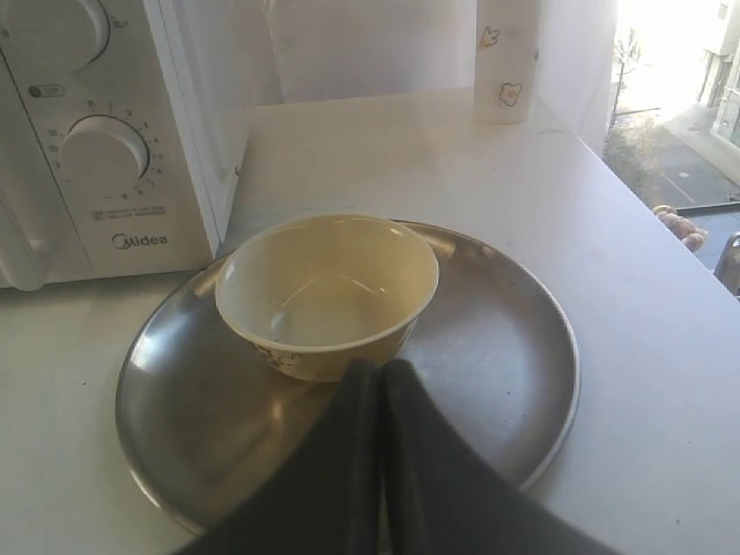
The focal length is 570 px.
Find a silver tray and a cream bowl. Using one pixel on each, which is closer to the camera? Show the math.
Silver tray: pixel (209, 419), depth ≈ 32.4 cm
Cream bowl: pixel (325, 291), depth ≈ 40.3 cm
Comparison: 32.4 < 40.3
Closer: silver tray
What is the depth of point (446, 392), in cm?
33.2
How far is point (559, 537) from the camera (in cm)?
6.3
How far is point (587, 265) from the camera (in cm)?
43.4
